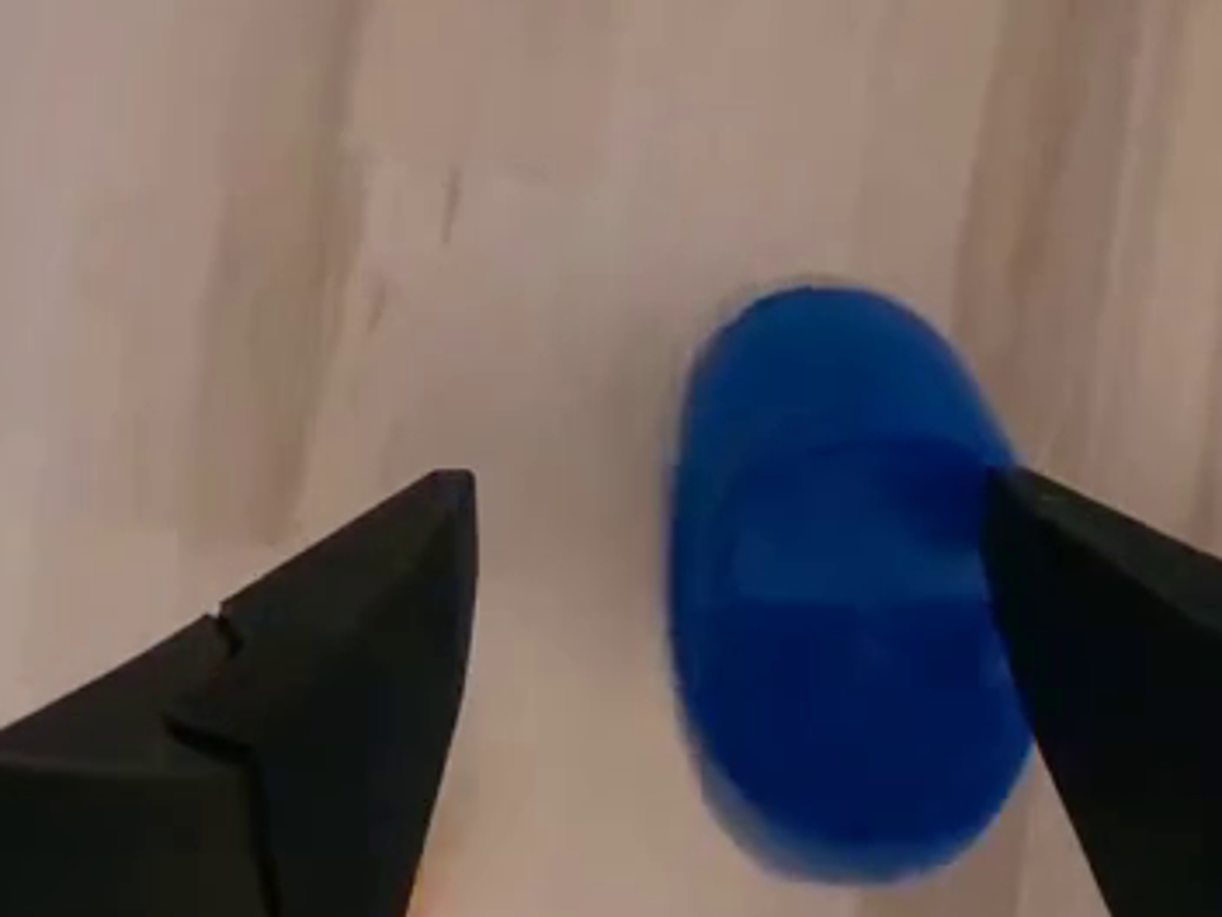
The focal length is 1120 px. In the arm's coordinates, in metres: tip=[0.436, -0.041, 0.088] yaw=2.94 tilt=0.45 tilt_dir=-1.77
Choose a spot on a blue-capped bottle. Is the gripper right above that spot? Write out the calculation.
Blue-capped bottle: at (848, 574)
Where the gripper would land: (735, 505)
Gap right in the image ~ 0.012 m
Gap up in the image ~ -0.007 m
Image right, in the arm's axes = (cos(yaw), sin(yaw)) = (cos(2.94), sin(2.94)) = (-0.980, 0.200)
Image up, in the arm's axes = (-sin(yaw), cos(yaw)) = (-0.200, -0.980)
Move = gap right * image right + gap up * image up = 0.012 * (-0.980, 0.200) + (-0.007) * (-0.200, -0.980) = (-0.010, 0.009) m
New position = tip + move = (0.436, -0.041) + (-0.010, 0.009) = (0.426, -0.032) m
Length of the move = sqrt((-0.010)**2 + 0.009**2) = 0.013 m
Lined up (within 0.02 m)? 0.013 < 0.02, so yes
